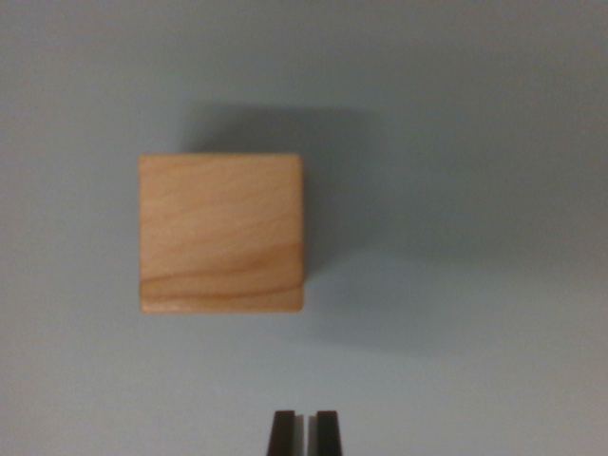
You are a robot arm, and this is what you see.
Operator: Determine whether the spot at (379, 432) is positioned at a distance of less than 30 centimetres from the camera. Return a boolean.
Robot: true
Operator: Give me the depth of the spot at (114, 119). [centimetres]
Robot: 20 centimetres
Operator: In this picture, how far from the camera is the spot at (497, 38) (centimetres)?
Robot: 20 centimetres
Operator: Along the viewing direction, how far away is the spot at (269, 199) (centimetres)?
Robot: 16 centimetres
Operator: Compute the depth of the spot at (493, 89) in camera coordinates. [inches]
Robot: 8 inches
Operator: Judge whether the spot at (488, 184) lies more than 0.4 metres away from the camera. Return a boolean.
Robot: false
